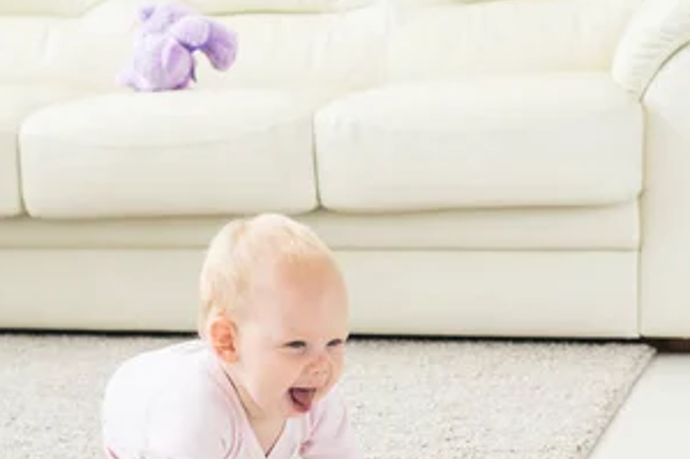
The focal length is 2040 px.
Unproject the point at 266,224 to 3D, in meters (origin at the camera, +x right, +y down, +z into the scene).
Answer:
(-0.08, 0.00, 2.11)

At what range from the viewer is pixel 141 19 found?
404 centimetres

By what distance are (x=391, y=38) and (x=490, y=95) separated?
605mm

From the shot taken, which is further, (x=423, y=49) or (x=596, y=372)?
(x=423, y=49)

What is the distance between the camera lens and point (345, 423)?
7.53ft

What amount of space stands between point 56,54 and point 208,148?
0.79 meters

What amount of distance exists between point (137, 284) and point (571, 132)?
2.77ft

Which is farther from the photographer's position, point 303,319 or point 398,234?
point 398,234

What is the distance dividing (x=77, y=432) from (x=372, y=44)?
1.39 meters

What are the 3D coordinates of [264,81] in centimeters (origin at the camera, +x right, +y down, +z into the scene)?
(-16, -30, 410)

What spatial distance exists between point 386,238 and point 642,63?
533 millimetres

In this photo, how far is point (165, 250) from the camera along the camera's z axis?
367 cm

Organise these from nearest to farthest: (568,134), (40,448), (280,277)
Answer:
1. (280,277)
2. (40,448)
3. (568,134)

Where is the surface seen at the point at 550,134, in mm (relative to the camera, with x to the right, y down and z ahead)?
(343, -158, 3417)

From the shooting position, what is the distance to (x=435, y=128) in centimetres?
346

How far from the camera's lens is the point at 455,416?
2.98 metres

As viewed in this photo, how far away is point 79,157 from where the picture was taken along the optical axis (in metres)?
3.58

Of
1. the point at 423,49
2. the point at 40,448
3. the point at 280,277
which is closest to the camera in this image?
the point at 280,277

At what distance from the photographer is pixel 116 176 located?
11.7 feet

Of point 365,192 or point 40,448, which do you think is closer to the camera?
point 40,448

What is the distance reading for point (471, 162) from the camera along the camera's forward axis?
11.3ft

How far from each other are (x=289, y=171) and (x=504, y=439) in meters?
0.87

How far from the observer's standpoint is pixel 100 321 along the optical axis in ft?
12.2
